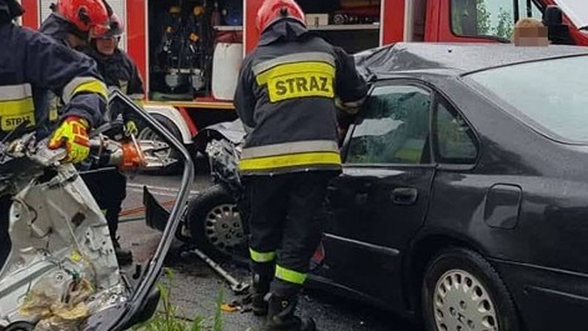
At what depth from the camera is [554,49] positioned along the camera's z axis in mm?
4492

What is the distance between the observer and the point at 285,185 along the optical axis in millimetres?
4260

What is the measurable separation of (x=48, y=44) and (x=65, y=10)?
2.47 meters

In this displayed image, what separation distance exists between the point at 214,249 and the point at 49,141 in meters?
3.02

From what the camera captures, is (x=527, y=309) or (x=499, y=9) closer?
(x=527, y=309)

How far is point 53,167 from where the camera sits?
2709mm

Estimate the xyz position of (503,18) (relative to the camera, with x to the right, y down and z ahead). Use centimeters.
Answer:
(216, -152, 875)

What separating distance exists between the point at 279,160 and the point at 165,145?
681 millimetres

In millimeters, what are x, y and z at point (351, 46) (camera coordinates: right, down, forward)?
(643, -1339, 9419)

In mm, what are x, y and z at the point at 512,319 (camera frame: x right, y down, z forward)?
(891, 629, 3428)

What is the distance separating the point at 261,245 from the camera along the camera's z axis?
4.44 meters

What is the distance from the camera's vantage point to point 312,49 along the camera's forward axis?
4332 millimetres

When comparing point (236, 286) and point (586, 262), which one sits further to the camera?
point (236, 286)

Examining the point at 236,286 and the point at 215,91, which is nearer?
the point at 236,286

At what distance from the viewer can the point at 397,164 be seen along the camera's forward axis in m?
4.07

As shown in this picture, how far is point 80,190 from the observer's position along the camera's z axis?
2.78 m

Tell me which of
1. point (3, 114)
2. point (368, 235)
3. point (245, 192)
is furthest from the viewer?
point (245, 192)

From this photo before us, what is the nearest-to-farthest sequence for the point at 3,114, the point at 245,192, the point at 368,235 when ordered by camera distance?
the point at 3,114 → the point at 368,235 → the point at 245,192

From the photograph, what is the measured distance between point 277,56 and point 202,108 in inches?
224

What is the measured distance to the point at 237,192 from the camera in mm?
5157

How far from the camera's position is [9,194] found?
2.72 metres

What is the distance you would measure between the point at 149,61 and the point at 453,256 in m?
7.14

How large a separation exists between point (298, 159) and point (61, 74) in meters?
1.47
